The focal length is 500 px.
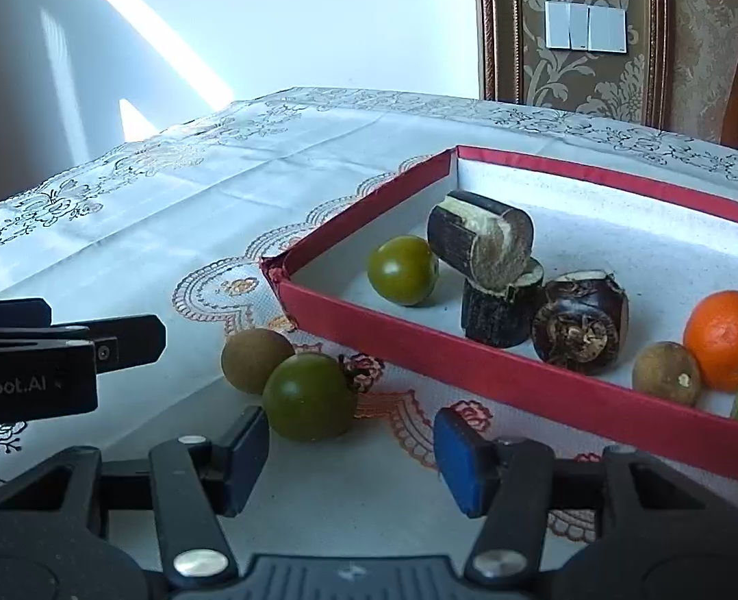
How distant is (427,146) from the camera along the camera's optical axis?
46.5cm

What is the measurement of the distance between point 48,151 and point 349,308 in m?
1.01

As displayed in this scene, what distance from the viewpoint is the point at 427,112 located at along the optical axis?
58.1 centimetres

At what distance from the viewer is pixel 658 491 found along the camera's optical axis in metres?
0.07

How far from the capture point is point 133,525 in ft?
0.48

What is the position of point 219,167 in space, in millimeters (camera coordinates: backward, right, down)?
(-461, -142, -126)

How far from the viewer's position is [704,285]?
0.24m

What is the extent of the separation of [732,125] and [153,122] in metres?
1.27

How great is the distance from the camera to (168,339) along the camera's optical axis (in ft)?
0.80

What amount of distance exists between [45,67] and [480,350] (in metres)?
1.05

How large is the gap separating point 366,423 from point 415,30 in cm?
83.4

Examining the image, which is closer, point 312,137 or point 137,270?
point 137,270

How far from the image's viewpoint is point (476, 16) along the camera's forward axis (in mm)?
777

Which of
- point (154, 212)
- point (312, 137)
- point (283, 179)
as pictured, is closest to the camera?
point (154, 212)

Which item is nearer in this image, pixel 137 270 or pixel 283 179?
pixel 137 270

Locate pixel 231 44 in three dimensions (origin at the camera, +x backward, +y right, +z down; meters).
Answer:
(-0.835, -0.252, -0.473)

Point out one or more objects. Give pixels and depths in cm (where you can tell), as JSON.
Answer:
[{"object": "round green fruit", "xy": [309, 396], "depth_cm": 17.2}, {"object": "lace tablecloth", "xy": [201, 187]}]

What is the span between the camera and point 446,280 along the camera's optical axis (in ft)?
0.88
